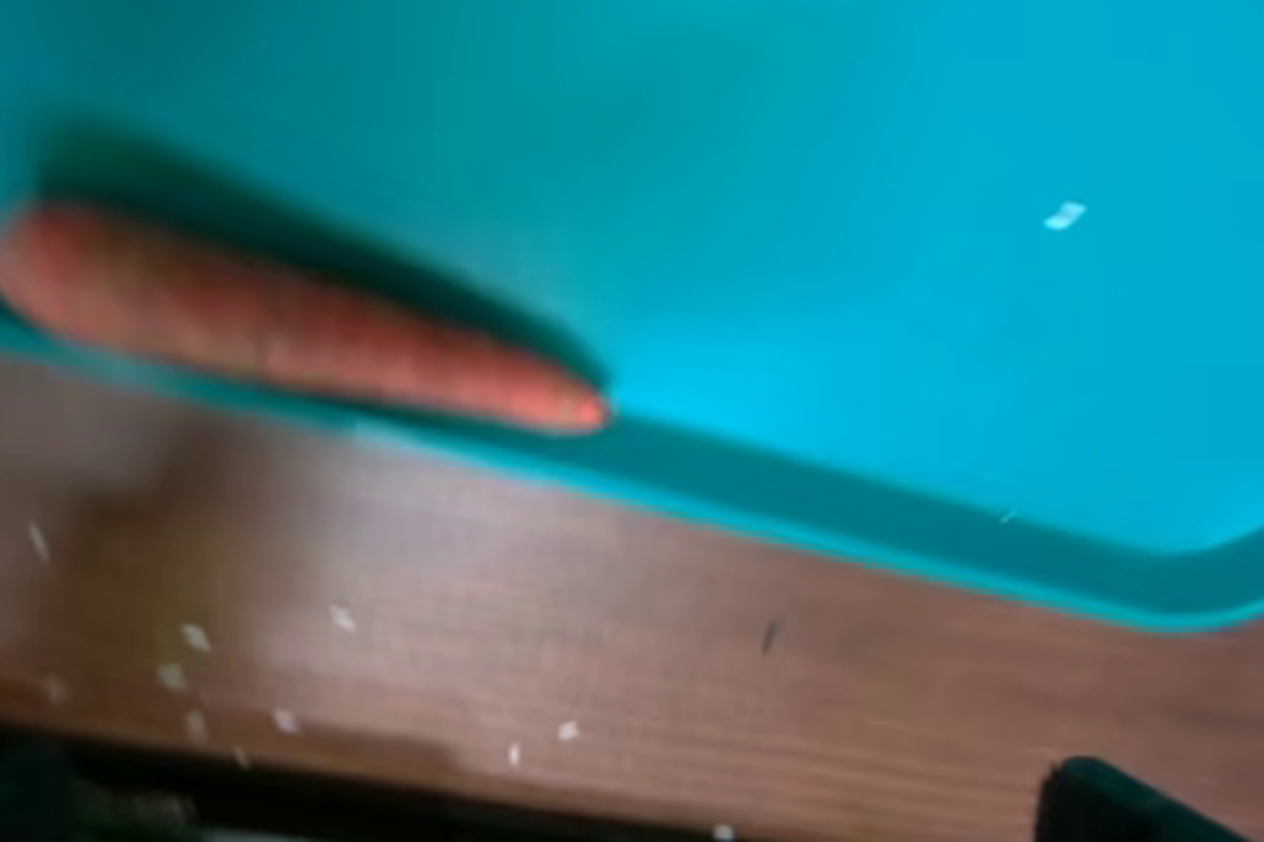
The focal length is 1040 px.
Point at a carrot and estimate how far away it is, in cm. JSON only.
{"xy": [125, 287], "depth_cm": 19.3}
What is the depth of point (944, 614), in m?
0.29
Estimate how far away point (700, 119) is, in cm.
20.9
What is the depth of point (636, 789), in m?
0.33
